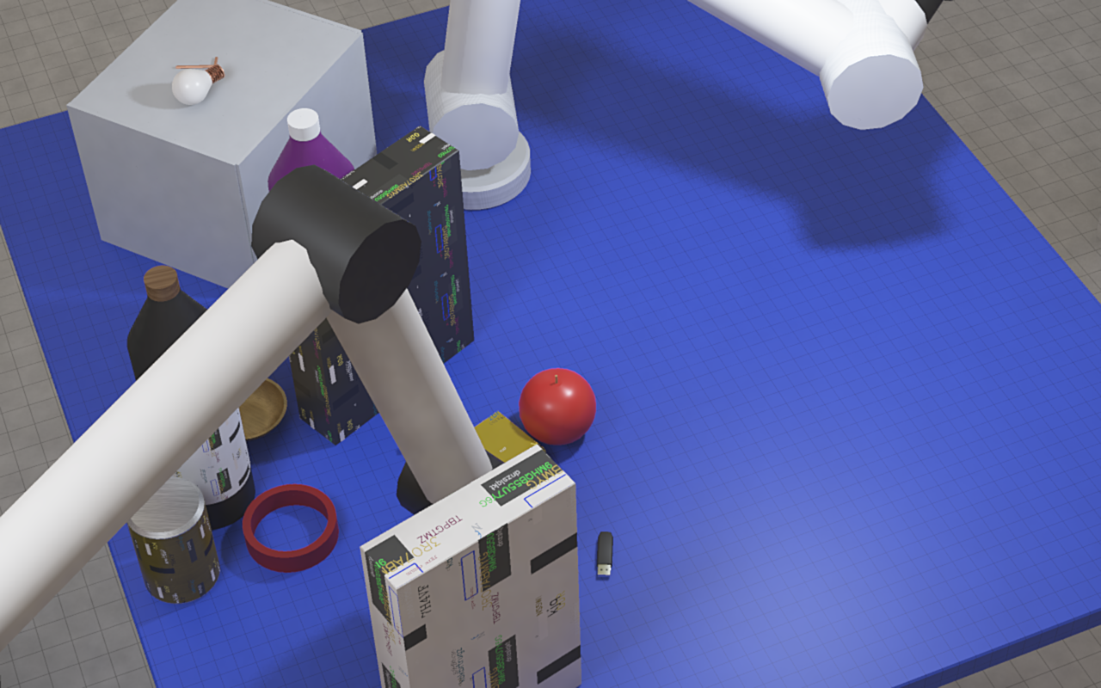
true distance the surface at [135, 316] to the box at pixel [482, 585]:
0.72 m
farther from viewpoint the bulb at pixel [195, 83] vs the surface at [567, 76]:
the surface at [567, 76]
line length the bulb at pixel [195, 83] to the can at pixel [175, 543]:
0.52 m
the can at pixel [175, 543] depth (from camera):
1.91 m
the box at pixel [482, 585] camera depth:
1.69 m
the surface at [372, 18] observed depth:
3.96 m
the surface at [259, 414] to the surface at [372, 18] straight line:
1.96 m
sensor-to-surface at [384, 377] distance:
1.62 m
